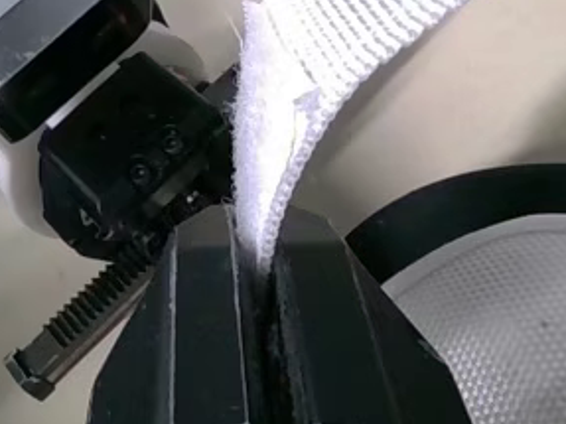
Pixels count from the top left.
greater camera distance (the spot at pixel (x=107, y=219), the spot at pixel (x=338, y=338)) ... The spot at pixel (x=107, y=219).
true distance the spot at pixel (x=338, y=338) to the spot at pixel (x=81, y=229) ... 13 cm.
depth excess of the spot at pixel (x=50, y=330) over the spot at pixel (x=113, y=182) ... 3 cm.
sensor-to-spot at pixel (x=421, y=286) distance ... 15 cm.
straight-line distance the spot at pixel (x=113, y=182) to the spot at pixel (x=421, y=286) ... 7 cm.
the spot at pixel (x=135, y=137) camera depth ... 17 cm.
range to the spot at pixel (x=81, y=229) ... 19 cm.
